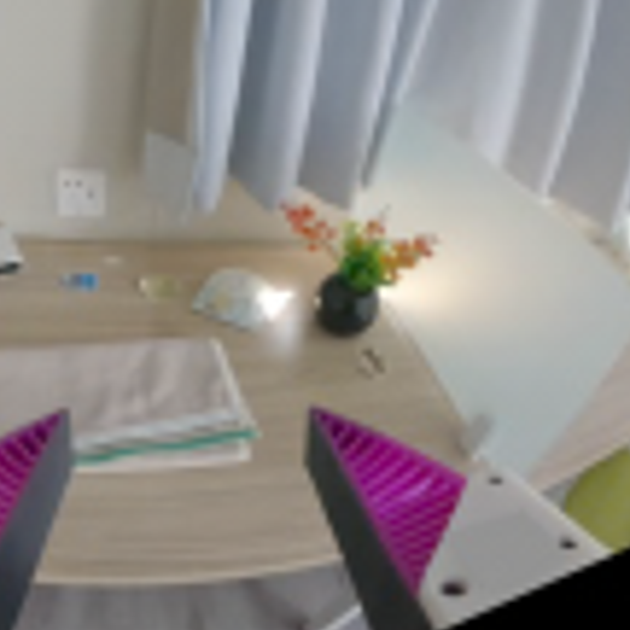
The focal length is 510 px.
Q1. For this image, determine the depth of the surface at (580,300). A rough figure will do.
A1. 54 cm

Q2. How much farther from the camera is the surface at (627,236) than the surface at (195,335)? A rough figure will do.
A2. 81 cm

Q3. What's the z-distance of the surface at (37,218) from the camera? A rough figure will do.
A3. 79 cm

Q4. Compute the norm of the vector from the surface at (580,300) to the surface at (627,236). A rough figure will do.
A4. 131 cm

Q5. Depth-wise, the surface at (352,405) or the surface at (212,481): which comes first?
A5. the surface at (212,481)

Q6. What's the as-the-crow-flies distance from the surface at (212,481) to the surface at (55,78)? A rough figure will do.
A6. 63 cm

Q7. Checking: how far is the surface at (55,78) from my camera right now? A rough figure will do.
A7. 65 cm

